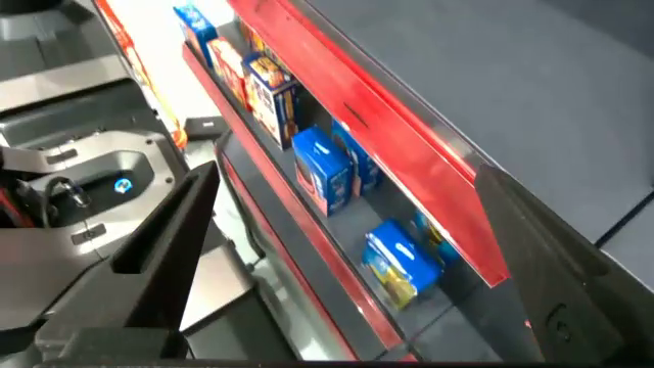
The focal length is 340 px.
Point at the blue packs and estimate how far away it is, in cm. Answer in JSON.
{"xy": [326, 175], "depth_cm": 50.0}
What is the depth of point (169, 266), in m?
0.081
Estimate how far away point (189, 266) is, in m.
0.093
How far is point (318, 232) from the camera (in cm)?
60.5
